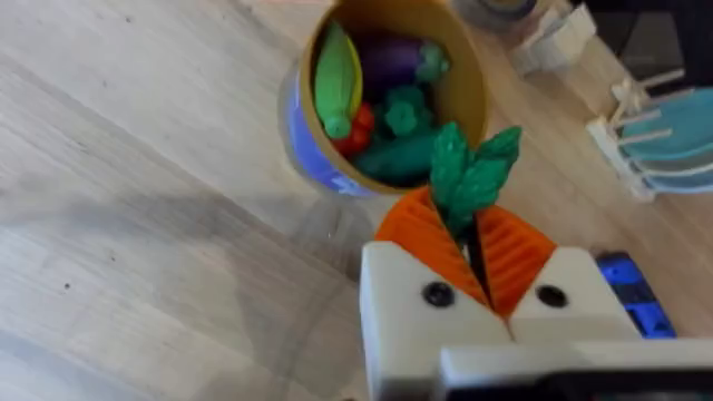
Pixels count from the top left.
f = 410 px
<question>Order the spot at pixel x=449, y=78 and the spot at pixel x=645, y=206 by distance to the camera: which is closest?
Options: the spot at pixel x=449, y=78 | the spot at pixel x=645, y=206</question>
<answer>the spot at pixel x=449, y=78</answer>
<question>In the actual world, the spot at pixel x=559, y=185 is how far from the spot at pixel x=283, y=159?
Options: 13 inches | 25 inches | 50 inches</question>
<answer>13 inches</answer>
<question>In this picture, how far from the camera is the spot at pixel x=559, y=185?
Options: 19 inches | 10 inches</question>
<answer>19 inches</answer>
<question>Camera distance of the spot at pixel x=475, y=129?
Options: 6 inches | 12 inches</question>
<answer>12 inches</answer>
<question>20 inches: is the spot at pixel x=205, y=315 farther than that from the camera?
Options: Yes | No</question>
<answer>No</answer>
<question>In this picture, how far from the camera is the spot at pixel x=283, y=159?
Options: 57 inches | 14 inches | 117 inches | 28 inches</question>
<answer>14 inches</answer>
